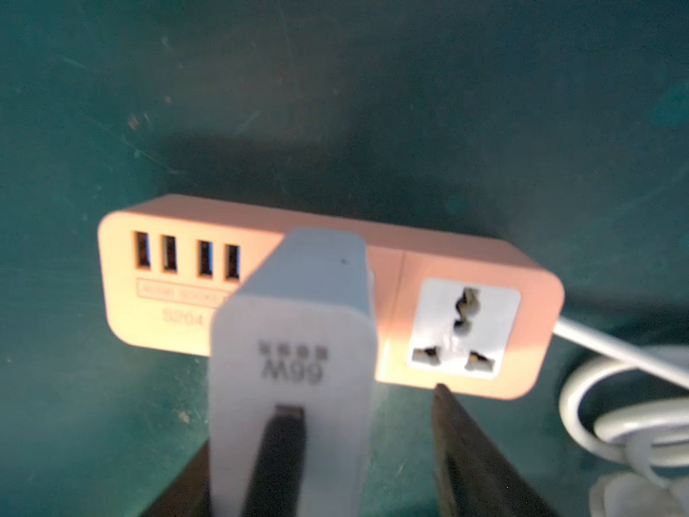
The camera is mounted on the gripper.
Tell me the distance between the camera and point 449,459.
Approx. 8.5 cm
Camera-to-point 270,132 range?
Approx. 11.3 cm
I want to know how far point 500,400 is from the camera.
Approx. 14.9 cm
